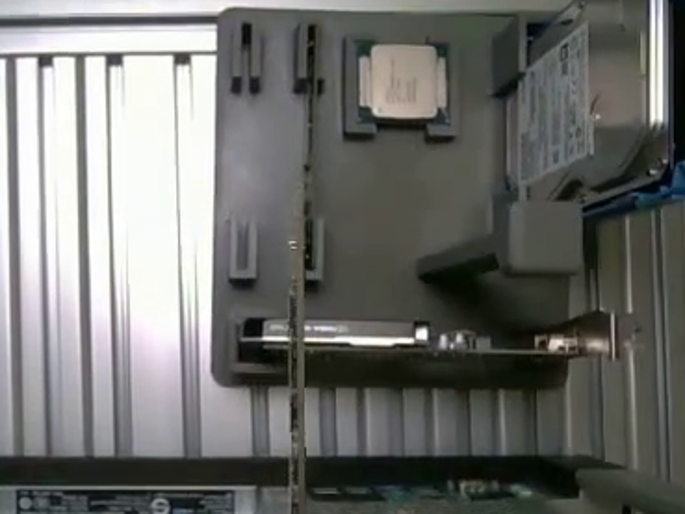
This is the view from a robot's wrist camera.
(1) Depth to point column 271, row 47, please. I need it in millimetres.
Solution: 429 mm.
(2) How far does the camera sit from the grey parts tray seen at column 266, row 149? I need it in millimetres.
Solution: 422 mm.
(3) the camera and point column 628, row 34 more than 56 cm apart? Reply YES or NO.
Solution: NO.
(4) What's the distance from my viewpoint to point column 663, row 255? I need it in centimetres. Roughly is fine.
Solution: 47 cm.
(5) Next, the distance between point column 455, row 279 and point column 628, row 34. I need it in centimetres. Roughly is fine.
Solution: 15 cm.
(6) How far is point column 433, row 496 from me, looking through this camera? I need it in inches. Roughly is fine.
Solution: 15 in.
